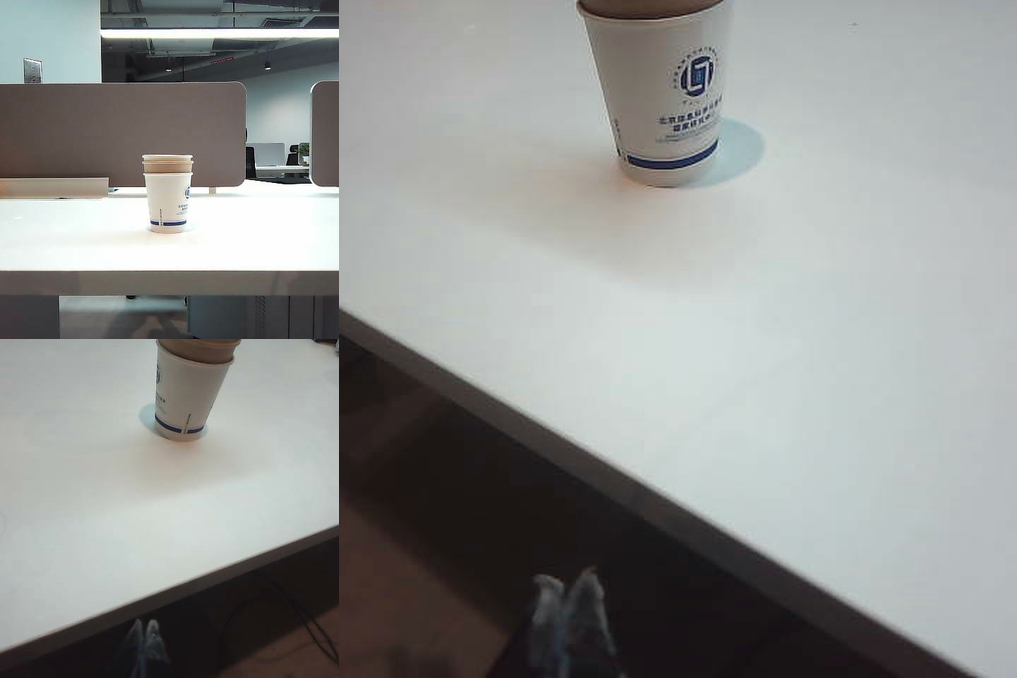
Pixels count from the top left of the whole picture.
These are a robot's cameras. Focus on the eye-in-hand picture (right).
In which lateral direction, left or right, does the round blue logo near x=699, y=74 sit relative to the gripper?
right

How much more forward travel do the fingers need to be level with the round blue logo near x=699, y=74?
approximately 10.0 inches

